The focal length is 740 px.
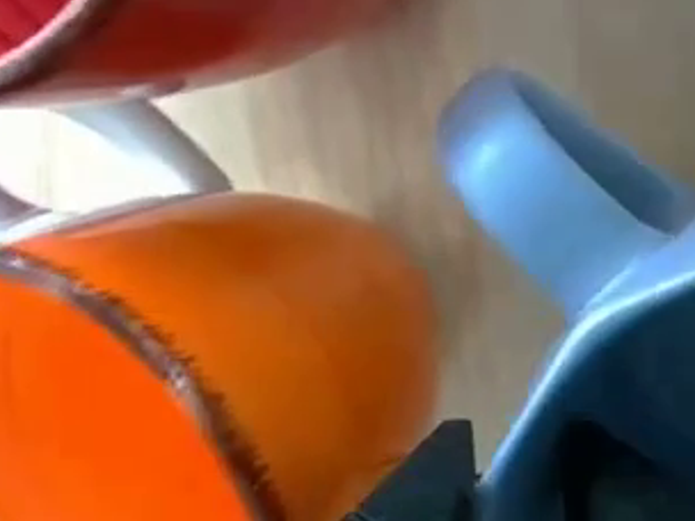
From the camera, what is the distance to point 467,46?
16.7cm

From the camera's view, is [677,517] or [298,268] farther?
[298,268]

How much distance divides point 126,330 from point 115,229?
23mm

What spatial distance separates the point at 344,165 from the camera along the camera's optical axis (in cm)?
18.7

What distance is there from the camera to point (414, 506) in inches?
2.92

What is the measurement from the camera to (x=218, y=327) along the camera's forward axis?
3.72 inches

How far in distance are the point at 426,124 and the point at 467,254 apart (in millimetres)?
32

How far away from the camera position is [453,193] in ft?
0.577

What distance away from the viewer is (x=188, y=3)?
0.093 meters

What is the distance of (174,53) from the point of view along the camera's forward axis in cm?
10.1

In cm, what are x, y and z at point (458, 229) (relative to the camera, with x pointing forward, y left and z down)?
(17.8, -2.7, -0.7)

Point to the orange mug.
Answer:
(115, 412)

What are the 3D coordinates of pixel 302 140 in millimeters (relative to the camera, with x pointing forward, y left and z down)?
(190, 10, -29)

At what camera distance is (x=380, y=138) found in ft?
0.594

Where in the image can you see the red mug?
(67, 1)

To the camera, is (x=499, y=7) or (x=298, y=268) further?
(x=499, y=7)

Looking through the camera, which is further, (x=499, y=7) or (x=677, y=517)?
(x=499, y=7)

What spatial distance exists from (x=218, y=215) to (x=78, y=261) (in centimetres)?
3.0
